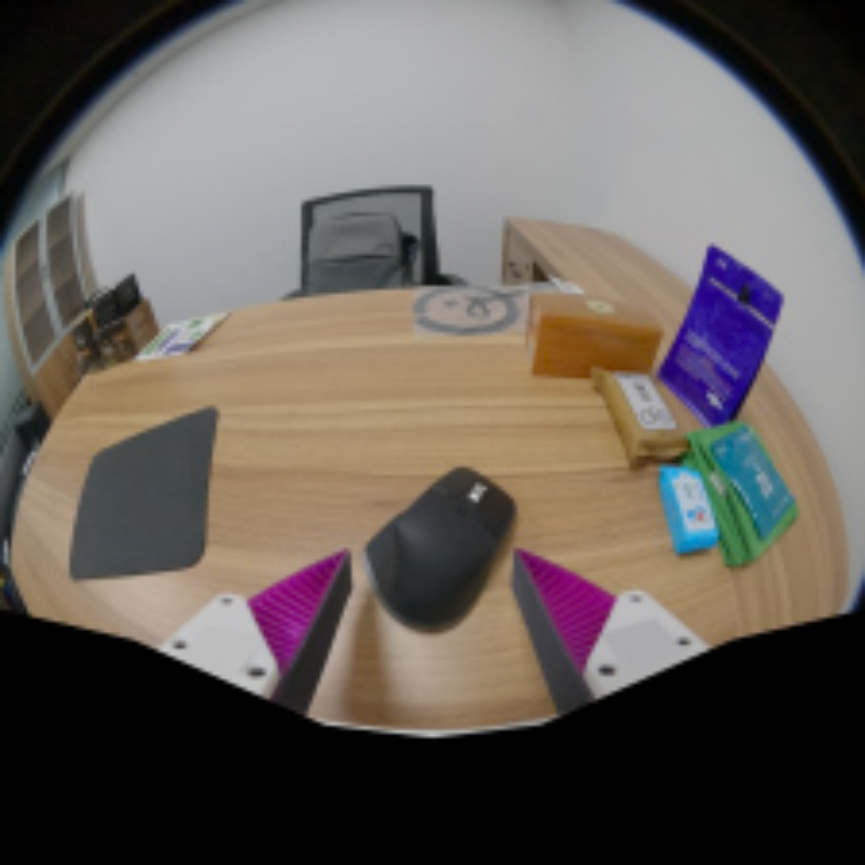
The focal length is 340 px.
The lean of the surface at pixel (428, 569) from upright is 61 degrees.
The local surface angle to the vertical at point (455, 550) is 65 degrees.
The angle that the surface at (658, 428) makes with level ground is 10 degrees.
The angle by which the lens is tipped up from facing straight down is 44 degrees.
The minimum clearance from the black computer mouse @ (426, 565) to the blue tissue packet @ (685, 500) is 135 millimeters.
